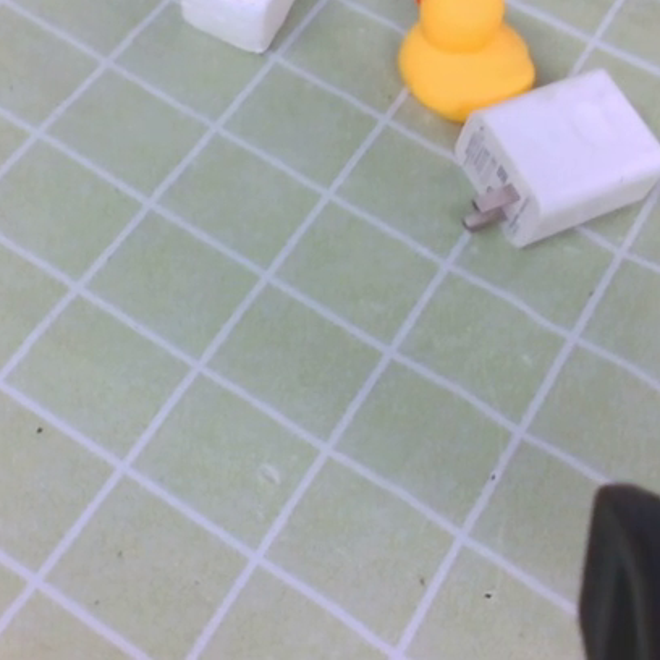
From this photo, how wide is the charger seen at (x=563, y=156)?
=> It measures about 2.4 inches.
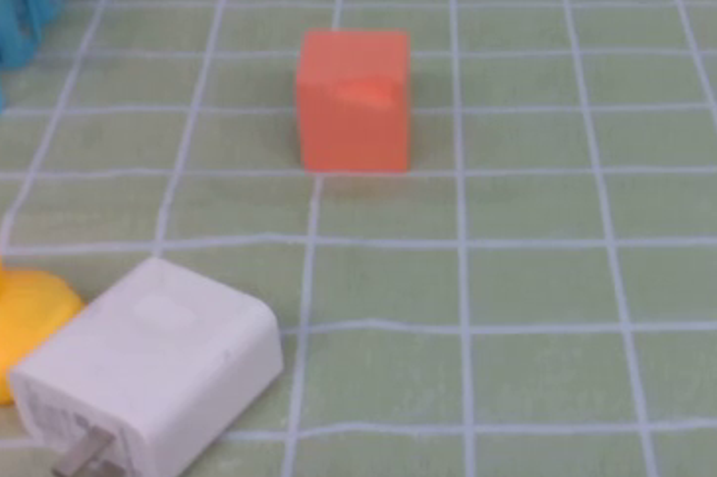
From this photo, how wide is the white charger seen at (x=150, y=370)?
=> It measures about 2.6 inches.
